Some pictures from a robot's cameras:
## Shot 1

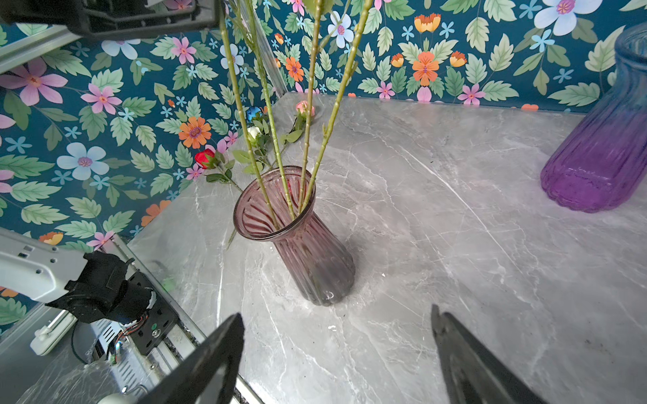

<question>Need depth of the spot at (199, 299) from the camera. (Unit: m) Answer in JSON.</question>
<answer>{"value_m": 0.457}</answer>
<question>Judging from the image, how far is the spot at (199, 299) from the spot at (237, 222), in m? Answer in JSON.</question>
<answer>{"value_m": 0.318}</answer>
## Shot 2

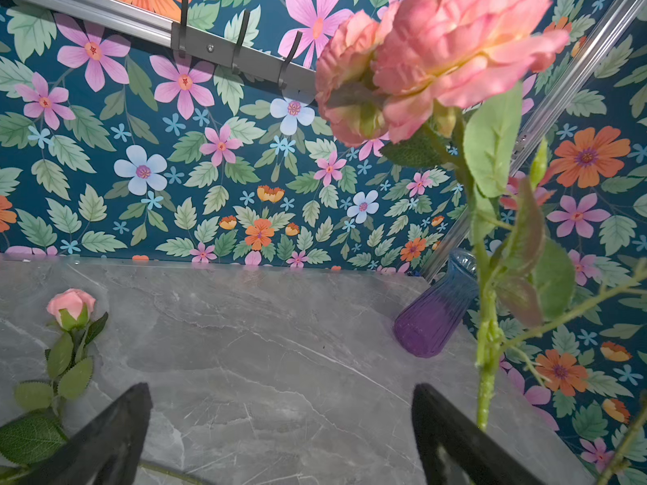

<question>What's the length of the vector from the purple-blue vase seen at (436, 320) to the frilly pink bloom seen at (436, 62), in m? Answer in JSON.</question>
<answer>{"value_m": 0.569}</answer>
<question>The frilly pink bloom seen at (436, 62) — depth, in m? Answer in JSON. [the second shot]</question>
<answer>{"value_m": 0.125}</answer>
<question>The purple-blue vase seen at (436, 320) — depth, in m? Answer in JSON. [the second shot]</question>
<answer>{"value_m": 0.612}</answer>
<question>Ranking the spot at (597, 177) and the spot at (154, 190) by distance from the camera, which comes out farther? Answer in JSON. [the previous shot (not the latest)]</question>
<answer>{"value": "spot at (154, 190)"}</answer>
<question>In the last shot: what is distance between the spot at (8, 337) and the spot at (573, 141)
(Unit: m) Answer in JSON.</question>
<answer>{"value_m": 1.130}</answer>
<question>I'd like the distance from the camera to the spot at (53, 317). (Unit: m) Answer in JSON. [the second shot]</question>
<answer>{"value_m": 0.371}</answer>
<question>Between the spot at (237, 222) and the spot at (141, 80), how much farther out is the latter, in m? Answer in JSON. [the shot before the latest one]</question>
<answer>{"value_m": 0.384}</answer>
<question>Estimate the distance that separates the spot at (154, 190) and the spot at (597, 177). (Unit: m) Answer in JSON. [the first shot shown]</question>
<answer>{"value_m": 1.032}</answer>
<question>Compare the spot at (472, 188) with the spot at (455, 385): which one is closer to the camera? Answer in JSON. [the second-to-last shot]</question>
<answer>{"value": "spot at (455, 385)"}</answer>
